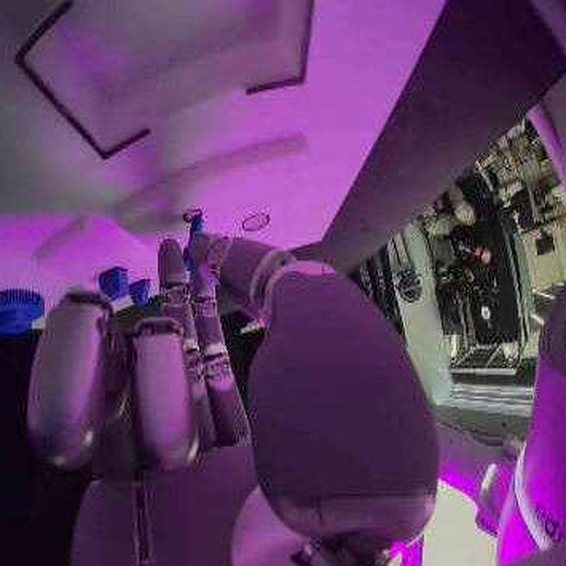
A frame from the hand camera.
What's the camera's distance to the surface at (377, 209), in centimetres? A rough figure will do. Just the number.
25

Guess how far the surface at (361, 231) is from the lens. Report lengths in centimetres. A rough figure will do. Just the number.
31

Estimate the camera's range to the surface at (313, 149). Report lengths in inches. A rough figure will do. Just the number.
5

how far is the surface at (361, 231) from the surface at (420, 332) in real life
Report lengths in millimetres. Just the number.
2890

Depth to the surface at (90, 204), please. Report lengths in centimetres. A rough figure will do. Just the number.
8

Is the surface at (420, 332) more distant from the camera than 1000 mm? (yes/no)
yes

